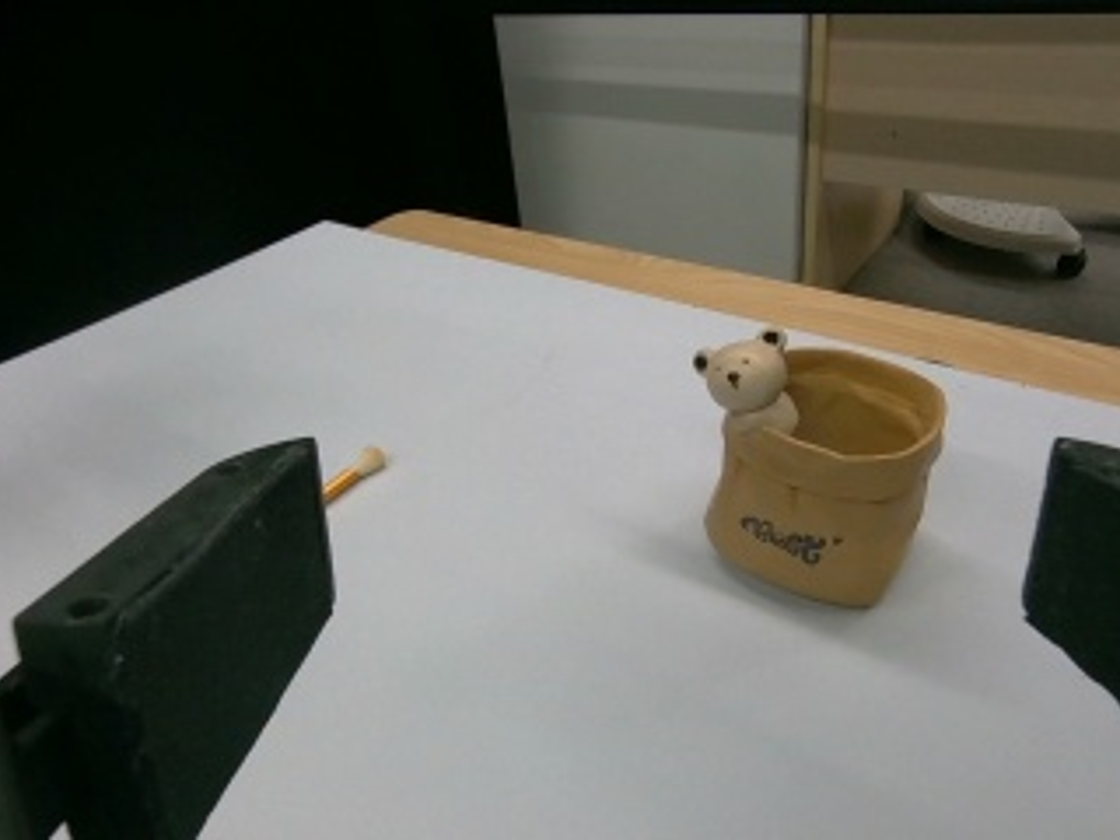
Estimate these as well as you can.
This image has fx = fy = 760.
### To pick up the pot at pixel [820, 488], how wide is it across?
Best guess: 7.3 centimeters.

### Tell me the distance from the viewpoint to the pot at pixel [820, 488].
The pot at pixel [820, 488] sits about 26.0 centimeters away.

